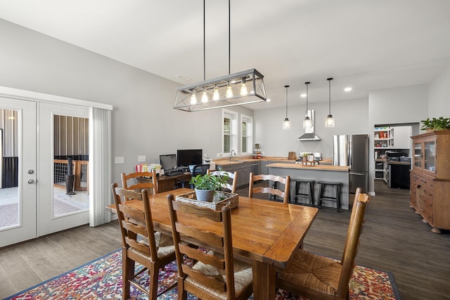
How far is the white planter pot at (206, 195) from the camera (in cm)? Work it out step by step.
Endpoints: (194, 191), (214, 193)
Real size ~ 18.3 cm
Apparent size = sqrt((214 - 194)**2 + (193 - 191)**2) = 20 px
Focal length ~ 210 px
Distance from the camera = focal length * real size / apparent size = 210 * 18.3 / 20 = 192.2 cm
